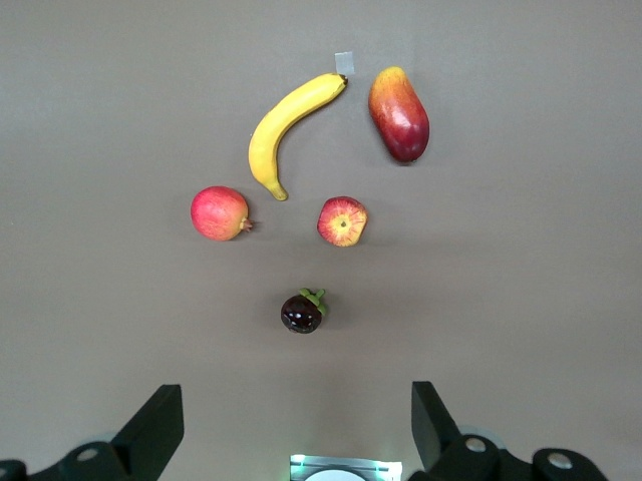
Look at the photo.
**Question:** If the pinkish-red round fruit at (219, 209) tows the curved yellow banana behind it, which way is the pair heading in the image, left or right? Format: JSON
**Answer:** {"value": "left"}

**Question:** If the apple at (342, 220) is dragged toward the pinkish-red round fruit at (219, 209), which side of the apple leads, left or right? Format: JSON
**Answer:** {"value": "left"}

